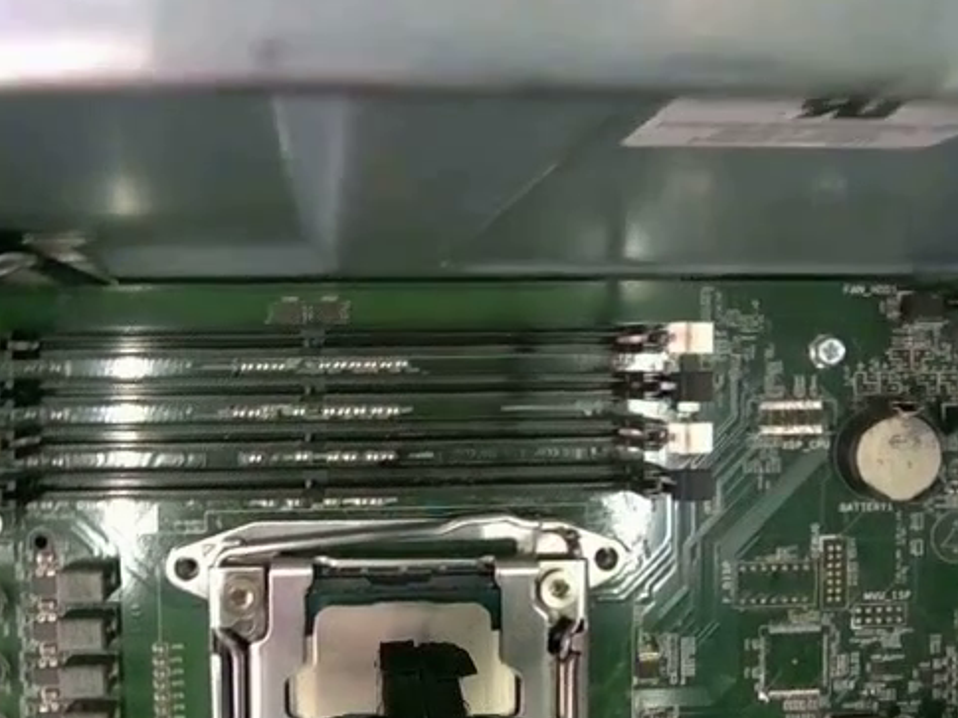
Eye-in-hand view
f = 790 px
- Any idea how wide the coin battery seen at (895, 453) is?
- 2.3 cm
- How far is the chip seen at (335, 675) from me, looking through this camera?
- 16.9 cm
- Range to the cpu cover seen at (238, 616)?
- 16.9 cm
